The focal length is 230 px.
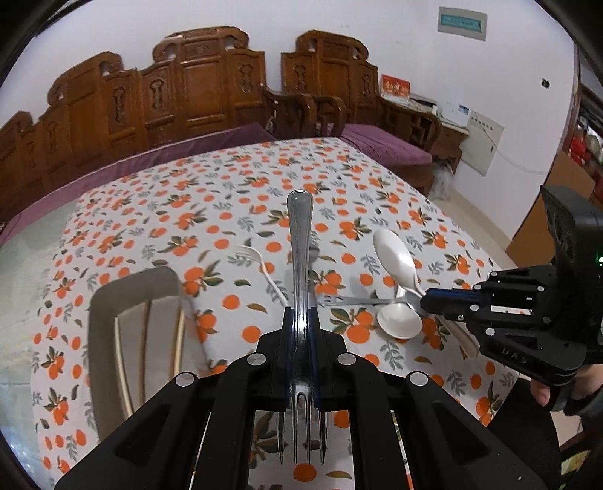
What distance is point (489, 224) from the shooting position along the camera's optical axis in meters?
1.319

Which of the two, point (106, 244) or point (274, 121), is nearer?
point (106, 244)

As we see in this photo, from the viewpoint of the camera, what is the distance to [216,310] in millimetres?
256

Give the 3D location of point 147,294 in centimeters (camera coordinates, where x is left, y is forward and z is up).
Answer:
(19.0, 23.9, -4.7)

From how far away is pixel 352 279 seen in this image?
0.998 ft

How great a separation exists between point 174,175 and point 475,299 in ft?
1.994

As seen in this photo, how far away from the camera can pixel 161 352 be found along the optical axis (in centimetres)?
20.7

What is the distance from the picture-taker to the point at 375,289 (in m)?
0.295

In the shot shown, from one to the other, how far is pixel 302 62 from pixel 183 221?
128.3cm

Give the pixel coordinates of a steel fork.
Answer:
(301,264)

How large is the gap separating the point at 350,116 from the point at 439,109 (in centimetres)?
81.9

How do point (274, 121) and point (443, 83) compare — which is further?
point (443, 83)

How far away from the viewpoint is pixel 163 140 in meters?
0.943

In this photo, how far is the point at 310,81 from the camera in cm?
110.1

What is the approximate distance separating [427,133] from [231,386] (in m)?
1.480

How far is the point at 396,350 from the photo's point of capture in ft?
0.773

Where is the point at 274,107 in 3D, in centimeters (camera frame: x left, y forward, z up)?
(12.9, 96.8, 73.2)

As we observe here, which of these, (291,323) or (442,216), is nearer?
(291,323)
